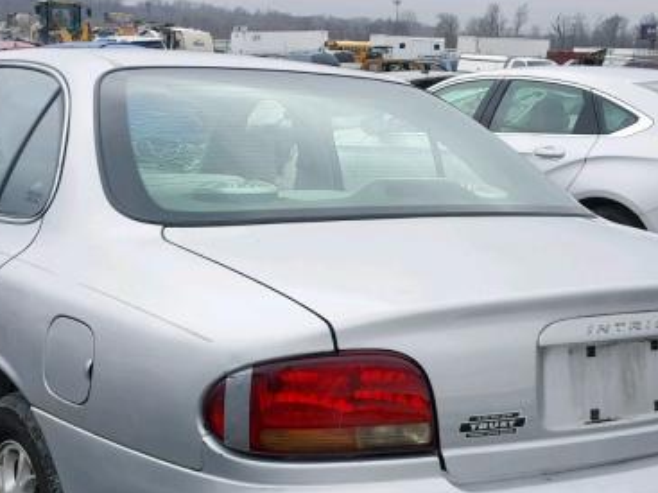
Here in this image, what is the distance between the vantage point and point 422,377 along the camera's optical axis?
171 centimetres

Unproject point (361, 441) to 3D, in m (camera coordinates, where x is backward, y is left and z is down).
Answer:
(-1.69, -0.06, 0.34)

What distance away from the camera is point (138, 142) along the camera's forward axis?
2.35m

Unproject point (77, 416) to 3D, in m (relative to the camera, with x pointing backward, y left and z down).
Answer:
(-1.91, 0.50, 0.34)

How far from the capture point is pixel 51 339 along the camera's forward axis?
2012 millimetres

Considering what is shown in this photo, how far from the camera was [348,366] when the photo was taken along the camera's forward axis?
5.51 feet

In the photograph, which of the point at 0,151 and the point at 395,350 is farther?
the point at 0,151

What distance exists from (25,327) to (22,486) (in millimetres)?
400

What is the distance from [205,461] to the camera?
1680 mm

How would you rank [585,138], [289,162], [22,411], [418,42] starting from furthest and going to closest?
1. [418,42]
2. [585,138]
3. [289,162]
4. [22,411]

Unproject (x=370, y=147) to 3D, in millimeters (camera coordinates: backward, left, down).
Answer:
(-2777, -116, -280)

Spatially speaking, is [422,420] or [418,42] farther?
[418,42]

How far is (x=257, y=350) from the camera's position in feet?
5.45

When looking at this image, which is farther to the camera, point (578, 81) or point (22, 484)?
point (578, 81)

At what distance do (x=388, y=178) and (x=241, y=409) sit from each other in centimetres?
110

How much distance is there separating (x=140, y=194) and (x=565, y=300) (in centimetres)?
96

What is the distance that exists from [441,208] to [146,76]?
90 cm

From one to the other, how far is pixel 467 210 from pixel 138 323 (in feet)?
3.20

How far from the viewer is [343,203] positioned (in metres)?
2.39

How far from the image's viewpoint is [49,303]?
205cm

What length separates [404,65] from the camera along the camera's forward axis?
138 ft

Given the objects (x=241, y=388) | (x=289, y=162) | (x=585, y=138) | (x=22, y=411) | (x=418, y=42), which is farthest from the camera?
(x=418, y=42)

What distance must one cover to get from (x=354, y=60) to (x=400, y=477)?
5037 cm
